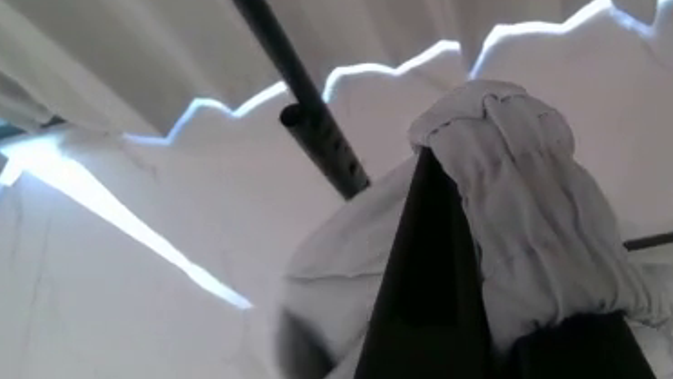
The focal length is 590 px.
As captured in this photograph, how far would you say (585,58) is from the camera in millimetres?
1285

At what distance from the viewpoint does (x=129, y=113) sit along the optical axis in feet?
4.93

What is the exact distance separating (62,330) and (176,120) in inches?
21.87

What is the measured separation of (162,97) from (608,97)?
1.07 meters

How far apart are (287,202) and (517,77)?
1.981ft

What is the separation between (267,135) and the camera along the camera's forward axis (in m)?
1.50

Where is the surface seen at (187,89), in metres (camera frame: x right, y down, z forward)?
(-0.365, -0.252, 1.530)

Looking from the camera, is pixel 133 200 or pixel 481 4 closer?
pixel 481 4

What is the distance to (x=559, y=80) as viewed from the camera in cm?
128.6

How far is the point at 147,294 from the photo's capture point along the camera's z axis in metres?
1.41

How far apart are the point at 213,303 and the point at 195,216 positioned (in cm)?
22.7

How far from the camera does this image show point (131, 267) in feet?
4.77

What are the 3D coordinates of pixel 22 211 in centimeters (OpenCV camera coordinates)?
(-79.1, 5.2, 163.3)

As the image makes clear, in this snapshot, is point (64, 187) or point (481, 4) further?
point (64, 187)

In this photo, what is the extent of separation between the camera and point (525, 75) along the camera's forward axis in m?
1.31

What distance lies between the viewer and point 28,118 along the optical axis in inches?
64.03

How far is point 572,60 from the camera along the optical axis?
1296 millimetres

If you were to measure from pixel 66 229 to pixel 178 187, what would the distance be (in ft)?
0.99

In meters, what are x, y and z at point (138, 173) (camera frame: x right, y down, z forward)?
(-0.489, -0.044, 1.570)

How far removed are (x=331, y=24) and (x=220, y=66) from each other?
0.940 feet
